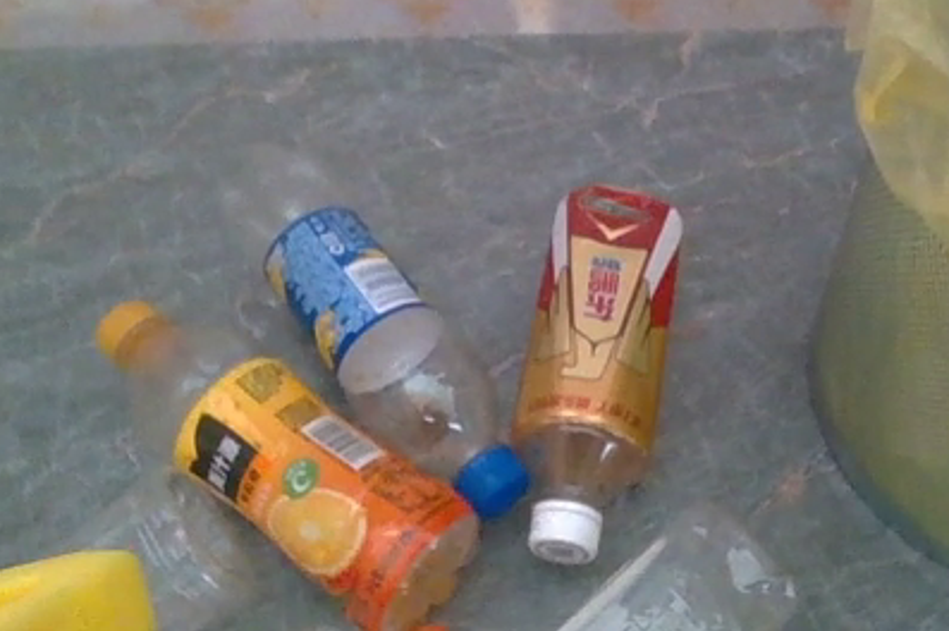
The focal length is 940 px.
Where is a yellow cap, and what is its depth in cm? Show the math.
Position in the image: (125, 319)
Edge pixels: (101, 349), (149, 303)
Apparent span = √((149 - 101)² + (349 - 303)²) = 66 px
True span ≈ 3.0 cm
Distance from the camera = focal length · true span / apparent span = 940 · 3.0 / 66 = 42.7 cm
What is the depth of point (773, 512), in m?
0.449
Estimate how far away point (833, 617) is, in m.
0.419
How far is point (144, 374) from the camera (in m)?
0.429
